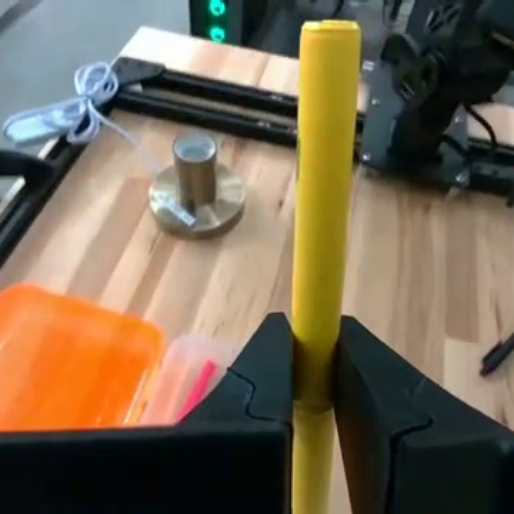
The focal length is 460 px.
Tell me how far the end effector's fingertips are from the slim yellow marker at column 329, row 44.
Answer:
about 6.6 cm
